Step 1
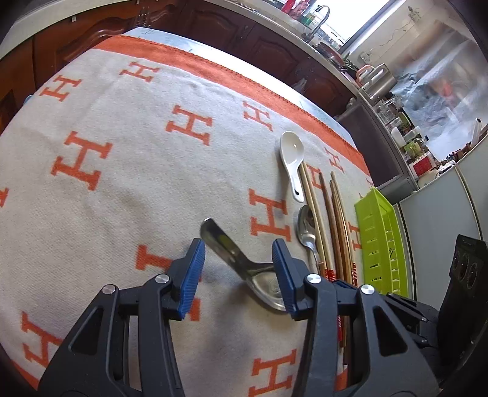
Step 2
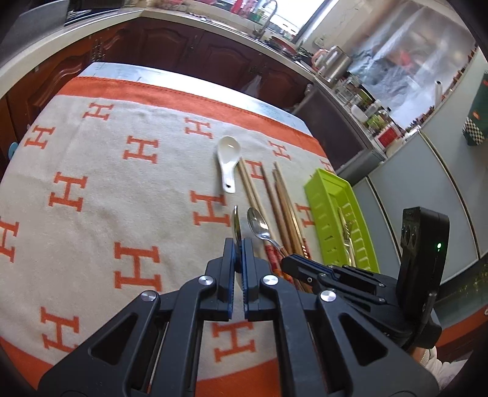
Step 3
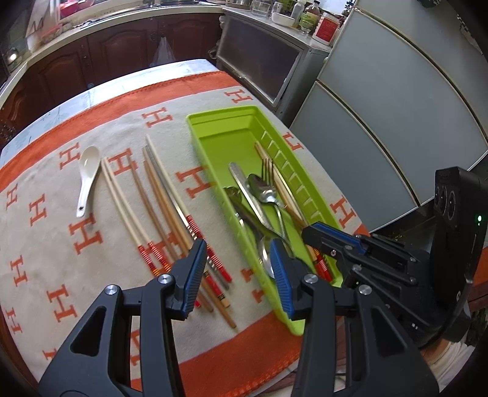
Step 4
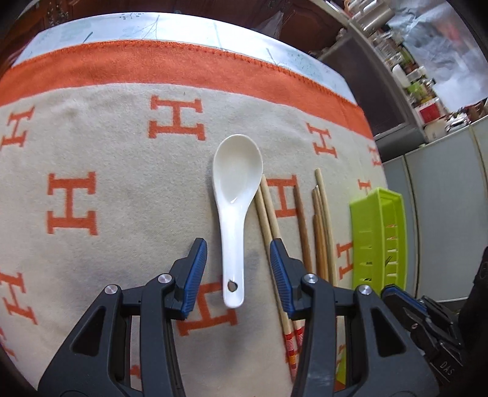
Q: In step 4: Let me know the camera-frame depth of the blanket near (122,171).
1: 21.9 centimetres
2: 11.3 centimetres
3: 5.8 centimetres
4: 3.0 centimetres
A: 2
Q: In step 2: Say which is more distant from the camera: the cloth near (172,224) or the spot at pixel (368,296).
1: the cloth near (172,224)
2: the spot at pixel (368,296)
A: 1
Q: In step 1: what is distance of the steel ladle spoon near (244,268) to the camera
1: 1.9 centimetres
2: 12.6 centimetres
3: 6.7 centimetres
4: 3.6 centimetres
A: 2
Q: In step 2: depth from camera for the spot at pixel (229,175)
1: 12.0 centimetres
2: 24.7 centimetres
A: 2
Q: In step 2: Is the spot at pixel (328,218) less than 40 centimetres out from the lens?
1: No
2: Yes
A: 2
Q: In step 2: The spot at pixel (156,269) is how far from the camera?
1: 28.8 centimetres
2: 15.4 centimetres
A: 2
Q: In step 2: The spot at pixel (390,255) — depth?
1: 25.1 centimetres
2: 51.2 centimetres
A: 2
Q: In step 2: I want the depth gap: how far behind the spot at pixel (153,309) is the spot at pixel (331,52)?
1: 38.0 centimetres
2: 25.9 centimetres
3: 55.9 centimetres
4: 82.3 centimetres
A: 4
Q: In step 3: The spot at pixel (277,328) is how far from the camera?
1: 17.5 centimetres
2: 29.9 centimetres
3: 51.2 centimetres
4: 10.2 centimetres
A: 1
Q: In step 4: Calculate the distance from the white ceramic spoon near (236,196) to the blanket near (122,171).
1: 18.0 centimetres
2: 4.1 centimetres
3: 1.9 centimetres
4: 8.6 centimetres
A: 4
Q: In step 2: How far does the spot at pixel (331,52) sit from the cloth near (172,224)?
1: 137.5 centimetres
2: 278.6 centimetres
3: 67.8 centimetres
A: 1
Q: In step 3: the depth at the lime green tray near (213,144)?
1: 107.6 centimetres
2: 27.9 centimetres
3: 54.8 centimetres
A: 2
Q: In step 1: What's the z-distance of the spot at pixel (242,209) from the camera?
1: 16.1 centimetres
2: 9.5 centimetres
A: 1
